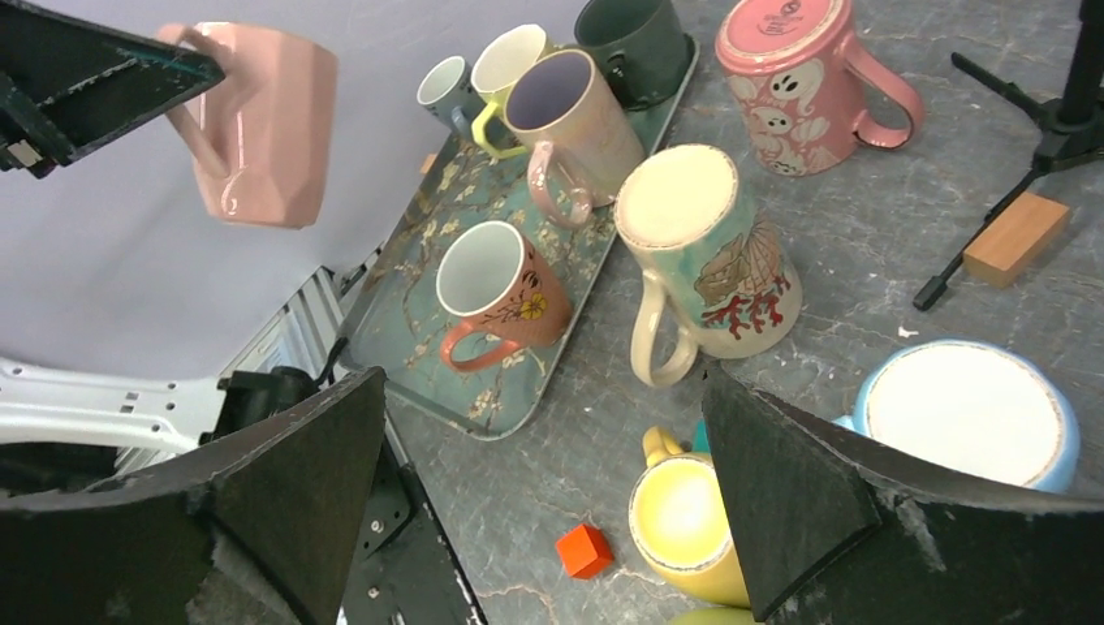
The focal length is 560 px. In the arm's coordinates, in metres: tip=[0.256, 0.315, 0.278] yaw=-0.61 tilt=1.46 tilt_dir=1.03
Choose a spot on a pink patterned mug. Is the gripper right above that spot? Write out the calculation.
Pink patterned mug: pixel (798, 64)
Where the gripper would land: (763, 538)
Offset right in the picture ≈ 0.096 m
Offset up in the picture ≈ 0.256 m
Picture right, in the arm's axes = (cos(yaw), sin(yaw)) = (cos(-0.61), sin(-0.61)) = (0.820, -0.573)
Picture up, in the arm's axes = (-sin(yaw), cos(yaw)) = (0.573, 0.820)
Move = offset right * picture right + offset up * picture up = 0.096 * (0.820, -0.573) + 0.256 * (0.573, 0.820) = (0.225, 0.155) m
Target = tip + move = (0.256, 0.315) + (0.225, 0.155) = (0.481, 0.470) m
Length of the move = sqrt(0.225^2 + 0.155^2) = 0.273 m
Lined up (within 0.02 m)? 0.273 >= 0.02, so no
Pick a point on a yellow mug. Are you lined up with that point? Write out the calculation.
Yellow mug: pixel (676, 507)
Where the gripper would land: (763, 538)
Offset right in the picture ≈ -0.021 m
Offset up in the picture ≈ 0.001 m
Picture right, in the arm's axes = (cos(yaw), sin(yaw)) = (cos(-0.61), sin(-0.61)) = (0.820, -0.573)
Picture up, in the arm's axes = (-sin(yaw), cos(yaw)) = (0.573, 0.820)
Move = offset right * picture right + offset up * picture up = -0.021 * (0.820, -0.573) + 0.001 * (0.573, 0.820) = (-0.017, 0.013) m
Target = tip + move = (0.256, 0.315) + (-0.017, 0.013) = (0.239, 0.328) m
Length of the move = sqrt((-0.017)^2 + 0.013^2) = 0.021 m
Lined up (within 0.02 m)? 0.021 >= 0.02, so no
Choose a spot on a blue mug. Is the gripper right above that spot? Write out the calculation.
Blue mug: pixel (960, 404)
Where the gripper would land: (763, 538)
Offset right in the picture ≈ 0.111 m
Offset up in the picture ≈ 0.032 m
Picture right, in the arm's axes = (cos(yaw), sin(yaw)) = (cos(-0.61), sin(-0.61)) = (0.820, -0.573)
Picture up, in the arm's axes = (-sin(yaw), cos(yaw)) = (0.573, 0.820)
Move = offset right * picture right + offset up * picture up = 0.111 * (0.820, -0.573) + 0.032 * (0.573, 0.820) = (0.109, -0.037) m
Target = tip + move = (0.256, 0.315) + (0.109, -0.037) = (0.365, 0.278) m
Length of the move = sqrt(0.109^2 + (-0.037)^2) = 0.115 m
Lined up (within 0.02 m)? 0.115 >= 0.02, so no
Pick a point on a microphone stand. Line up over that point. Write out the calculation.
Microphone stand: pixel (1068, 117)
Where the gripper would land: (763, 538)
Offset right in the picture ≈ 0.214 m
Offset up in the picture ≈ 0.192 m
Picture right, in the arm's axes = (cos(yaw), sin(yaw)) = (cos(-0.61), sin(-0.61)) = (0.820, -0.573)
Picture up, in the arm's axes = (-sin(yaw), cos(yaw)) = (0.573, 0.820)
Move = offset right * picture right + offset up * picture up = 0.214 * (0.820, -0.573) + 0.192 * (0.573, 0.820) = (0.285, 0.035) m
Target = tip + move = (0.256, 0.315) + (0.285, 0.035) = (0.541, 0.350) m
Length of the move = sqrt(0.285^2 + 0.035^2) = 0.287 m
Lined up before moving (within 0.02 m)? 0.287 >= 0.02, so no
